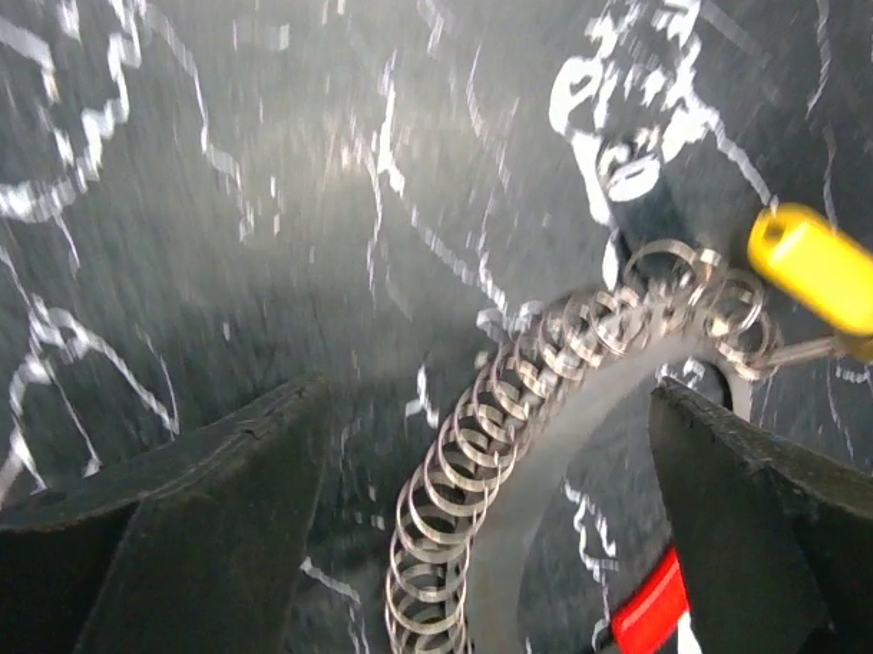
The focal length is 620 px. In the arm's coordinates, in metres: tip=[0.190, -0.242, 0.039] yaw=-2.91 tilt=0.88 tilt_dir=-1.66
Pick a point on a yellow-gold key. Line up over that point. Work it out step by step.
Yellow-gold key: at (806, 258)
Where the gripper would land: (453, 373)
Error right in the image ≈ 0.100 m
Error up in the image ≈ 0.034 m
Image right, in the arm's axes = (cos(yaw), sin(yaw)) = (cos(-2.91), sin(-2.91)) = (-0.973, -0.230)
Image up, in the arm's axes = (-sin(yaw), cos(yaw)) = (0.230, -0.973)
Move = error right · image right + error up · image up = 0.100 · (-0.973, -0.230) + 0.034 · (0.230, -0.973) = (-0.089, -0.056) m
Goal = tip + move = (0.190, -0.242) + (-0.089, -0.056) = (0.101, -0.298) m
Length of the move = √((-0.089)² + (-0.056)²) = 0.105 m
Lined up to begin with (within 0.02 m)? 0.105 ≥ 0.02, so no
